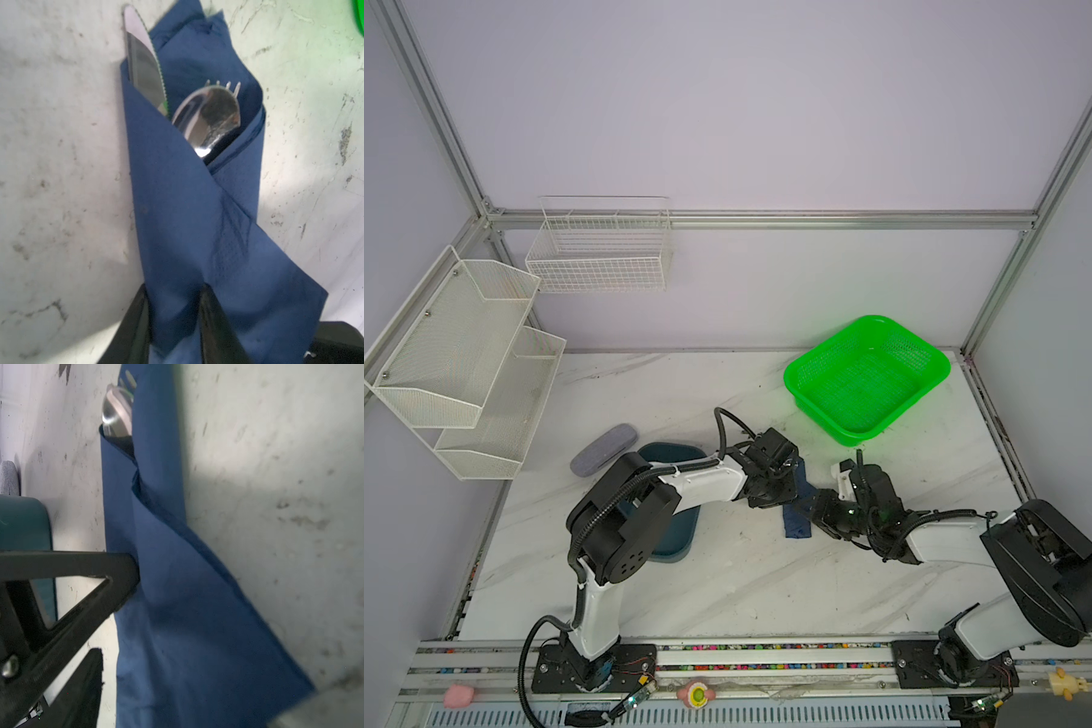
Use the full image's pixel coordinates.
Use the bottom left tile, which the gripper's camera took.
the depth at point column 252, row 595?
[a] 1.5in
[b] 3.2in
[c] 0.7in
b

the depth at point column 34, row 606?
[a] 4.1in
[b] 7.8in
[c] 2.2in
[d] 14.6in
a

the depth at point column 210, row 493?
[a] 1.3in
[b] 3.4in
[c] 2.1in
b

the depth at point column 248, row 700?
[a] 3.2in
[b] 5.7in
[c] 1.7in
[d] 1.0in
a

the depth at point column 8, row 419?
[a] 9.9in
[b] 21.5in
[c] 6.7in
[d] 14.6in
d

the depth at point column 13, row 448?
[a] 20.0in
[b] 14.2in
b

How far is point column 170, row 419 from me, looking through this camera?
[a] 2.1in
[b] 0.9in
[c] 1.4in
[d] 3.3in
d

